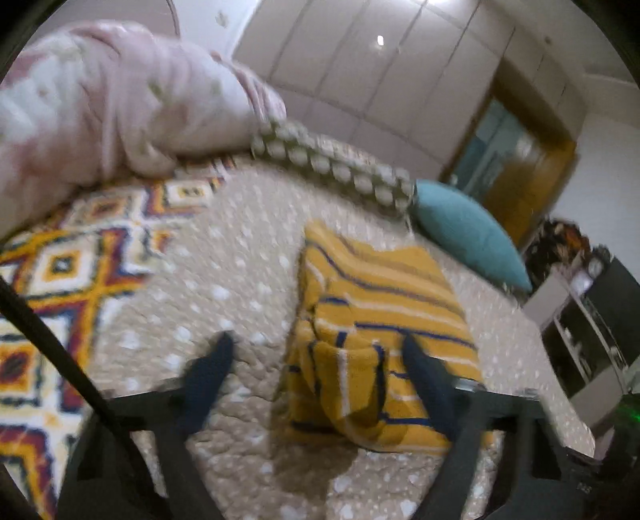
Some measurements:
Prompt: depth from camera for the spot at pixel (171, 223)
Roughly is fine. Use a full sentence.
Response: The picture puts the spot at pixel (171, 223) at a depth of 0.26 m.

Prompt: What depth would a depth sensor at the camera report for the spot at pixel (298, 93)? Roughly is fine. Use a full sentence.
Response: The distance between the lens and the spot at pixel (298, 93) is 1.70 m.

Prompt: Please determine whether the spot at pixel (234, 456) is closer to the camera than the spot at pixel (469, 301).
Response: yes

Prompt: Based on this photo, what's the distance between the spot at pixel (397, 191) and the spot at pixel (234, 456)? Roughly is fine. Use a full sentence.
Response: The 3D distance between the spot at pixel (397, 191) and the spot at pixel (234, 456) comes to 0.55 m.

